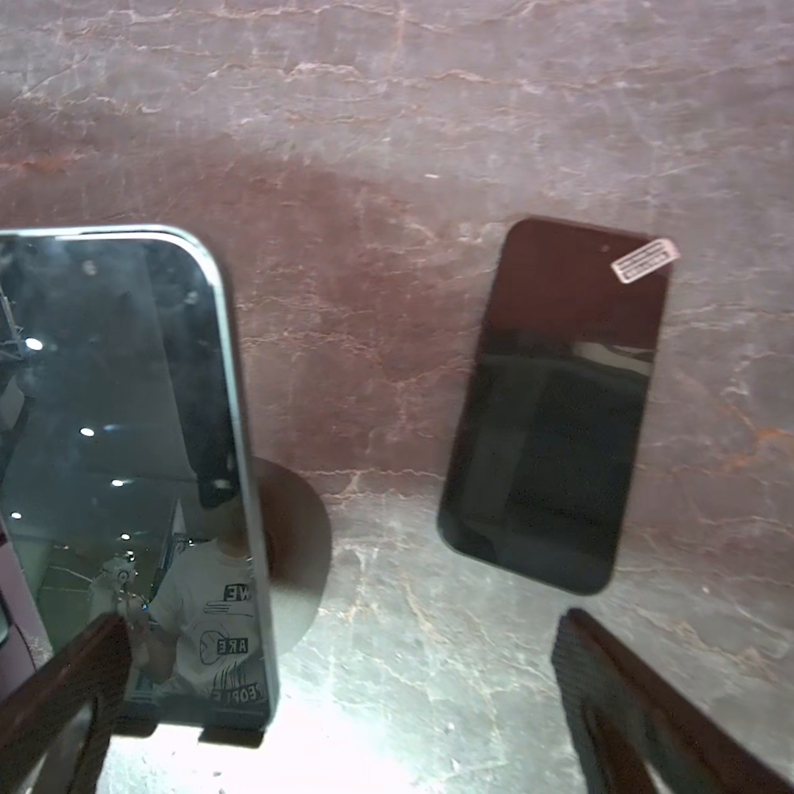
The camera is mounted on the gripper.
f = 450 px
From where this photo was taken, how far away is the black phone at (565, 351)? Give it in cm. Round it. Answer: The camera sees the black phone at (565, 351) at a depth of 20 cm.
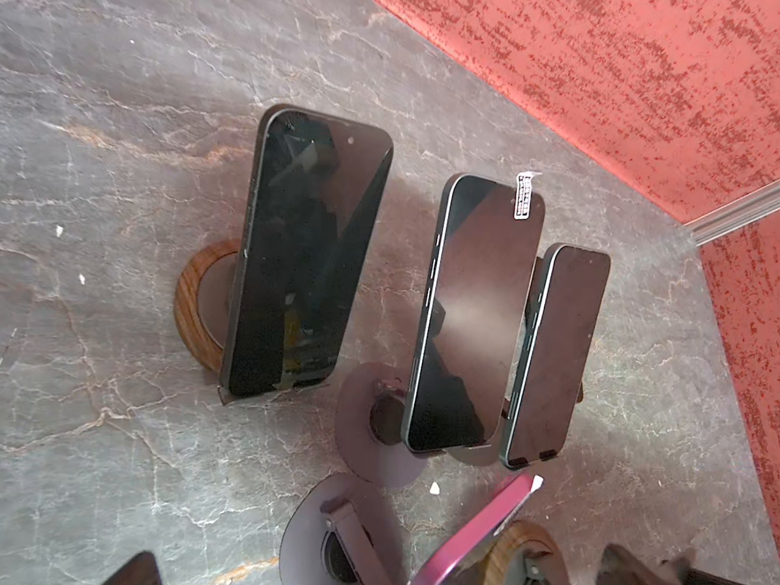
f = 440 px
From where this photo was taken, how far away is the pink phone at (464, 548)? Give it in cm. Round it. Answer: The camera sees the pink phone at (464, 548) at a depth of 16 cm.
